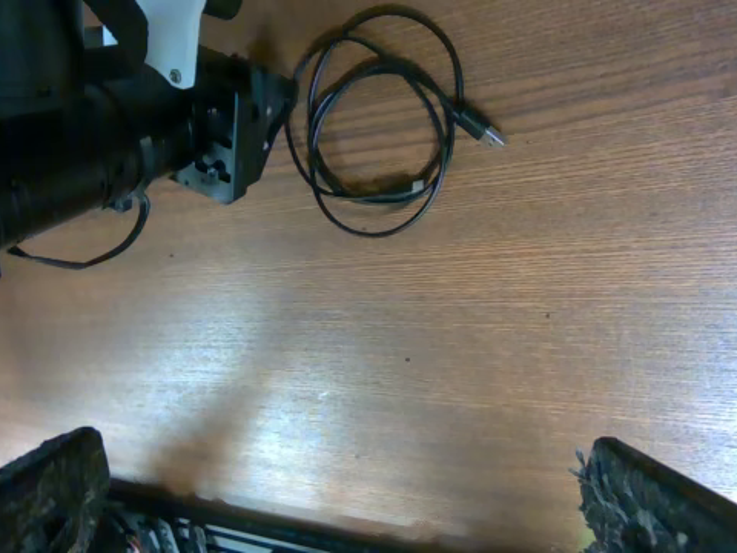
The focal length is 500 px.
**If I'm looking through this camera, how far away is the surface at (363, 149)? Reply in plain English.**
Close to 323 mm.

**Is it the surface at (481, 347) or the surface at (240, 370) that's farther from the camera? Reply in plain English.**
The more distant is the surface at (240, 370).

**Tell me if the surface at (234, 444) is beyond 260 mm from the camera. Answer yes or no.**
yes

